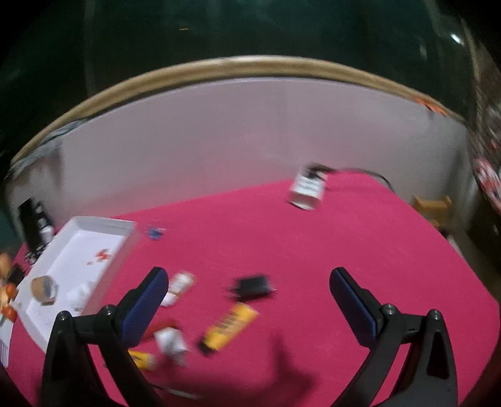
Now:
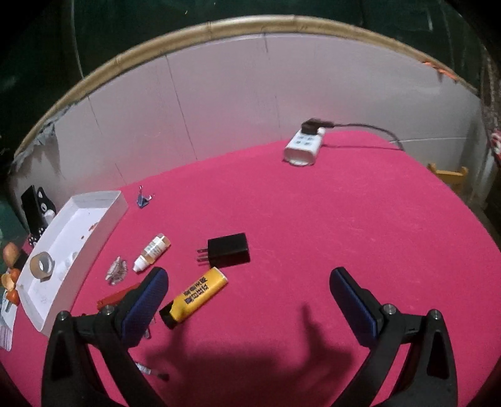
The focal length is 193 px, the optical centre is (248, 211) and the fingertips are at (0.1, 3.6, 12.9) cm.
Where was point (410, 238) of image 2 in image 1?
[400, 273]
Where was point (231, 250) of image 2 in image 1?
[258, 289]
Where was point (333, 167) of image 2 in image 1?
[334, 209]
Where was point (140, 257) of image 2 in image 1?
[168, 294]
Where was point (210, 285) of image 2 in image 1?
[241, 318]
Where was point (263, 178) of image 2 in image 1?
[274, 219]
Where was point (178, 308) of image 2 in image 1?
[212, 338]
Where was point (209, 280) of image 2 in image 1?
[239, 314]
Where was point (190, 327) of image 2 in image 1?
[225, 355]
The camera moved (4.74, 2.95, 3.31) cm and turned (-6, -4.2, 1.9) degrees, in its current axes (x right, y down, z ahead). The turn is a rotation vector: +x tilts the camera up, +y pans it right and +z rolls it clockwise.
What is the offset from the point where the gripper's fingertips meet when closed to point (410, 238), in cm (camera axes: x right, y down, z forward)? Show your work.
In image 1: (400, 273)
Lens distortion: too large to triangulate
Estimated depth ~ 16.6 cm
Right of the camera ~ 19.1 cm
Down from the camera ~ 3.2 cm
Offset = (right, down, depth) - fingertips = (19.1, 3.2, 16.6) - (0.1, 3.6, 12.9) = (19.0, -0.4, 3.7) cm
Would the fingertips close on that exact spot? no
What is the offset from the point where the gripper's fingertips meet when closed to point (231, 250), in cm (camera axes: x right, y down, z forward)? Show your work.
In image 1: (258, 289)
Lens distortion: small
Without the rotation = (258, 289) rotated by (6, 4.2, -1.9) degrees = (274, 266)
Parallax in x = 274 - 231 = 43 px
Pixels from centre = 274 - 248 = 26 px
Depth = (focal length * move right - pixels from centre * move ahead) / parallax = (193 * 4.74 - 26 * 3.31) / 43 = (914.82 - 86.06) / 43 = 828.76 / 43 = 19.3 cm
Right of the camera = (x - centre x) * depth / focal length = (231 - 248) * 19.3 / 193 = -1.7 cm
Down from the camera = (y - centre y) * depth / focal length = (250 - 211) * 19.3 / 193 = 3.9 cm
Offset = (right, down, depth) - fingertips = (-1.7, 3.9, 19.3) - (0.1, 3.6, 12.9) = (-1.8, 0.3, 6.4) cm
Would the fingertips close on that exact spot? no
